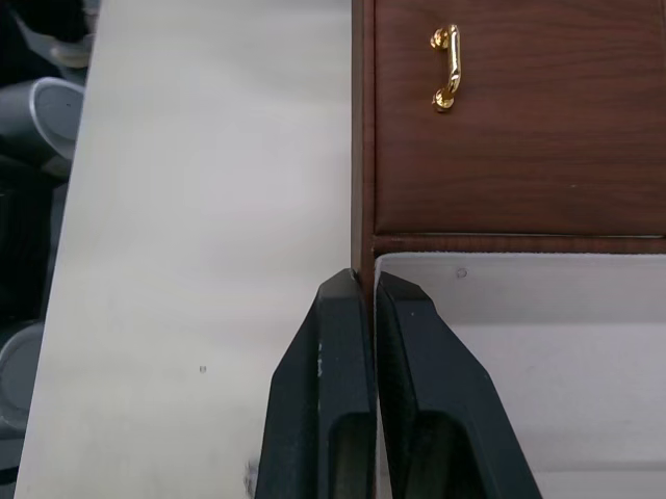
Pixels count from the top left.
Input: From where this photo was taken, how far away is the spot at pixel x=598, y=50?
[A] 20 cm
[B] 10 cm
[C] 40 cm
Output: [B] 10 cm
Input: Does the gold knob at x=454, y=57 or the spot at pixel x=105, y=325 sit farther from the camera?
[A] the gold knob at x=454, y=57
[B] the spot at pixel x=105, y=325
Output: [B] the spot at pixel x=105, y=325
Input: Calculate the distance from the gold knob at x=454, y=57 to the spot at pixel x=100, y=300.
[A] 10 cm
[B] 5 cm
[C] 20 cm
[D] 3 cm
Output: [C] 20 cm
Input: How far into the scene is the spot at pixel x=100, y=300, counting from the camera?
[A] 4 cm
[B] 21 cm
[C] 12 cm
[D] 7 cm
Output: [B] 21 cm
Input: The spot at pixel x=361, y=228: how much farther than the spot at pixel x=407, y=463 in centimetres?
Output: 2 cm
